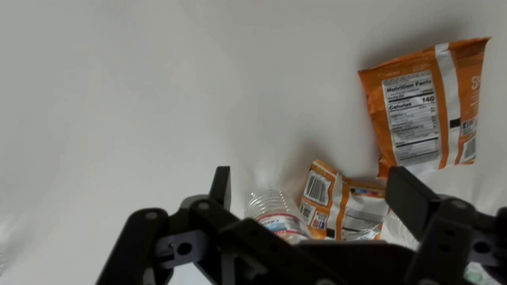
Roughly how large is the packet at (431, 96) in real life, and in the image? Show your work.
Real size ≈ 13.8 cm
Edges: (423, 50), (445, 167)
Size in pixels = √((445 − 423)² + (167 − 50)²) = 119 px
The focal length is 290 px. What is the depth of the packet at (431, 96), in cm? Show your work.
Depth = focal length × real size / size in pixels = 290 × 13.8 / 119 = 33.6 cm
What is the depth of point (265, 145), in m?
0.355
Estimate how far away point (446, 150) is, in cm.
34.0
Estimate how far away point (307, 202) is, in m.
0.322
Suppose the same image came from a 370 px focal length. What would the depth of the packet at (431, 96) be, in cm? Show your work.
Depth = focal length × real size / size in pixels = 370 × 13.8 / 119 = 42.9 cm
